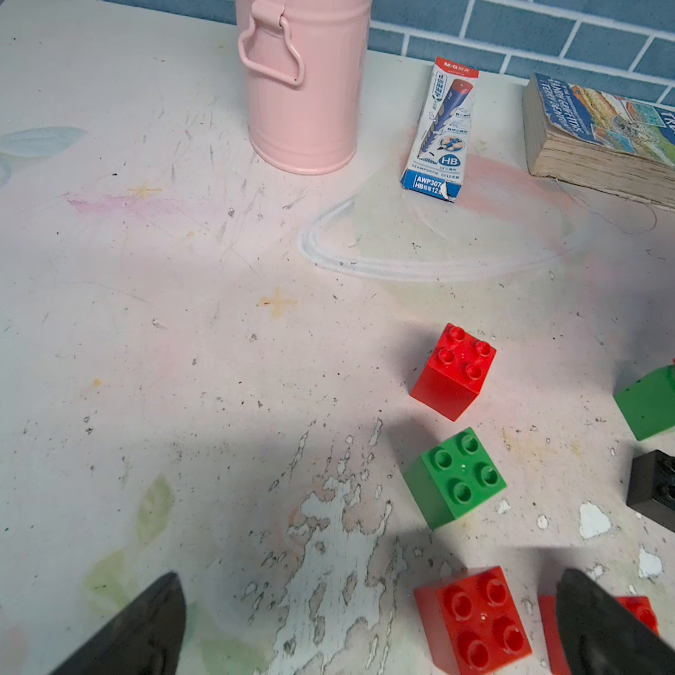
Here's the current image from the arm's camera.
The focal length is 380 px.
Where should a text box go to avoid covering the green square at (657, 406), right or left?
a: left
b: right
a
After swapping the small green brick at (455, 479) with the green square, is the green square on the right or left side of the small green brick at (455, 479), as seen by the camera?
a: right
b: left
b
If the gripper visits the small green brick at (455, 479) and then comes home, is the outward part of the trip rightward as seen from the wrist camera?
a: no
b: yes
b
